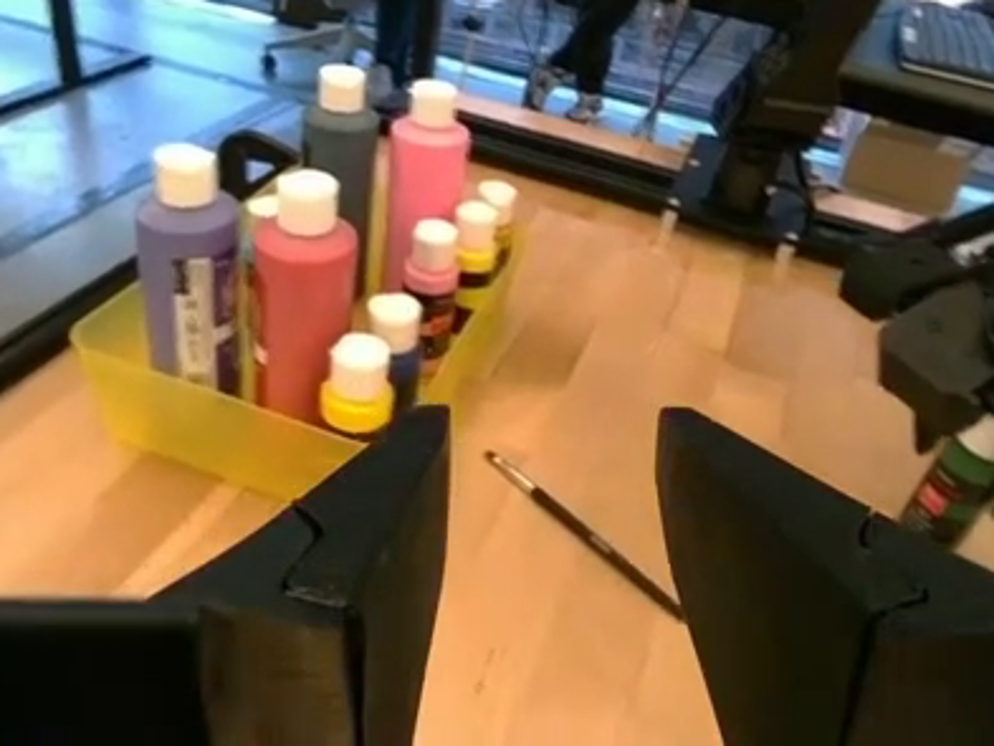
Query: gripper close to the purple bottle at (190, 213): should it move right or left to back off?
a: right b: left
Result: a: right
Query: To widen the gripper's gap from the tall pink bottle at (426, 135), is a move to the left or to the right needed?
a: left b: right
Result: b: right
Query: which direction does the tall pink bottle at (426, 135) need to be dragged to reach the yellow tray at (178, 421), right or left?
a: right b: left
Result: b: left
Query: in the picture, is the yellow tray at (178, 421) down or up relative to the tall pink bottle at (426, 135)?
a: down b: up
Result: a: down
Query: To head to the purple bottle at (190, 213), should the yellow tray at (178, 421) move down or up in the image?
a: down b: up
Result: b: up
